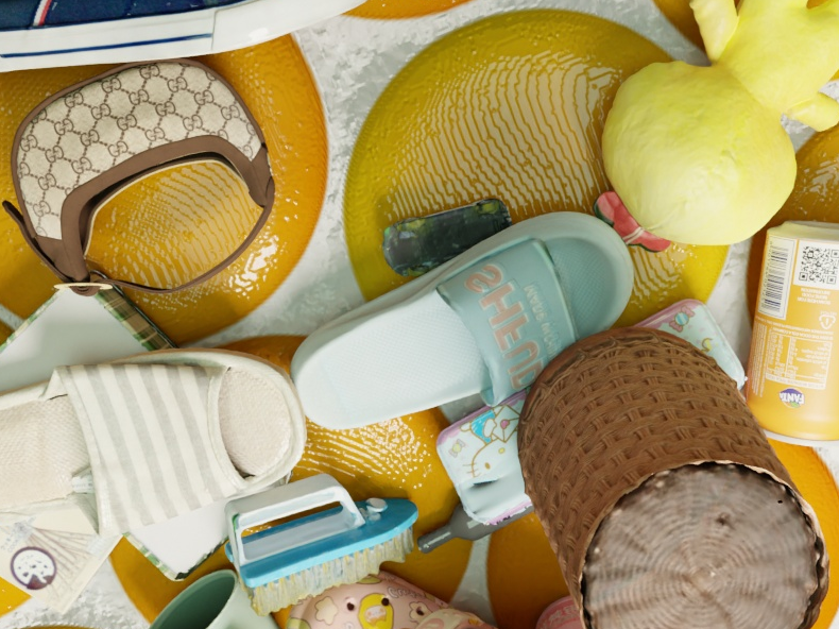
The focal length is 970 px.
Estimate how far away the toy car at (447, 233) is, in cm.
66.4
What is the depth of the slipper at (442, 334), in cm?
64.7
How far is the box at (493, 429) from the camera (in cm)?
67.4
